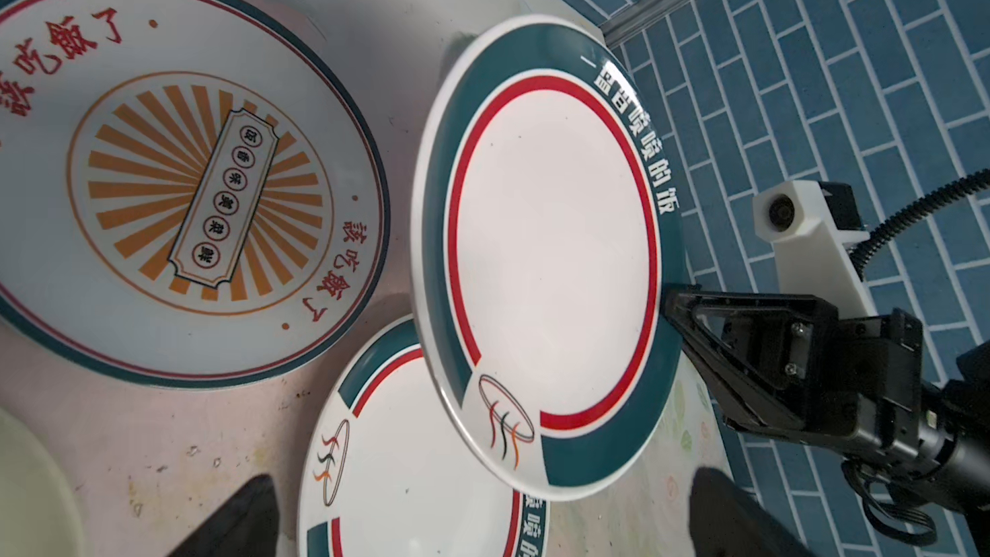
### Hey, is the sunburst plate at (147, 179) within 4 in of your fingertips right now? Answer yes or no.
No

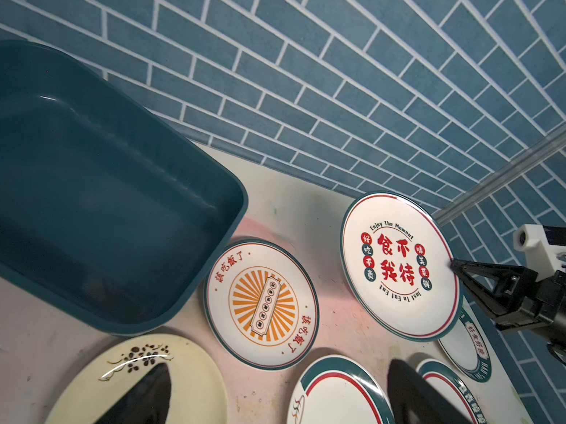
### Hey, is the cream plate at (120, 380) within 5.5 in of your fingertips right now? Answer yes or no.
No

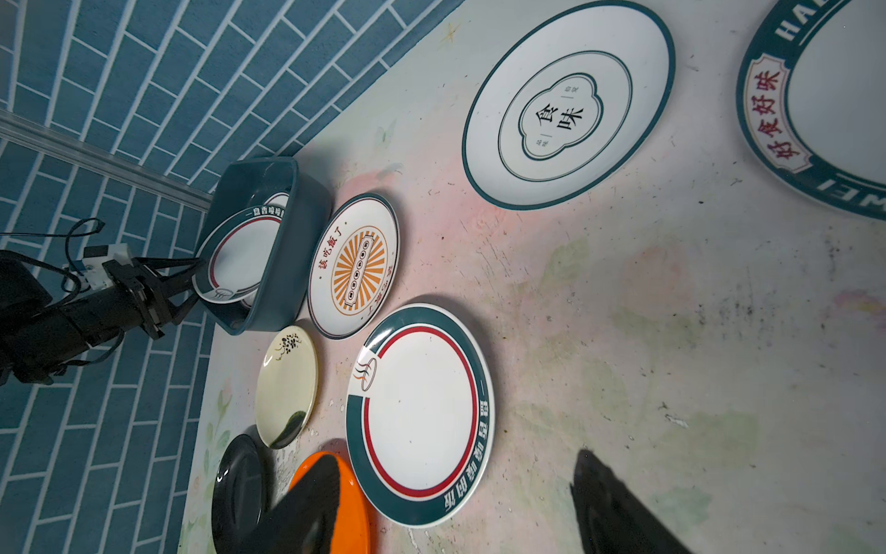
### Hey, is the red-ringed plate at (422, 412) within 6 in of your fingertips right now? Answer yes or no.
No

